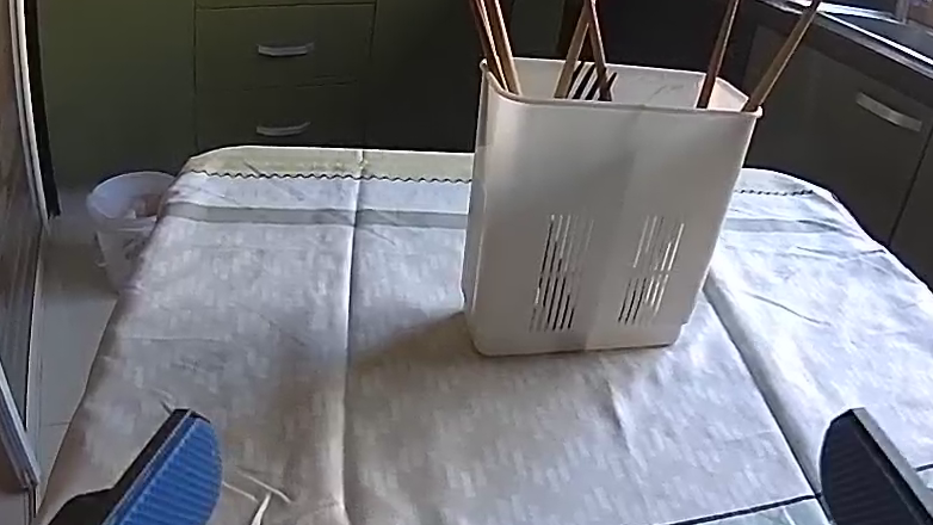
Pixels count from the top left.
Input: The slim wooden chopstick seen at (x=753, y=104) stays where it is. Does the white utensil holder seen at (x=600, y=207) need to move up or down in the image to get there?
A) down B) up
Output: B
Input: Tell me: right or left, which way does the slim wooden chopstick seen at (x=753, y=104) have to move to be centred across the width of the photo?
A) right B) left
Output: B
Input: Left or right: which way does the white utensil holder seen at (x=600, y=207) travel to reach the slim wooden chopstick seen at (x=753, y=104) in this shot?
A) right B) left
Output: A
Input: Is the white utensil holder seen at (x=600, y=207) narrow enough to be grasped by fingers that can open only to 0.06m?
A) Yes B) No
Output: B
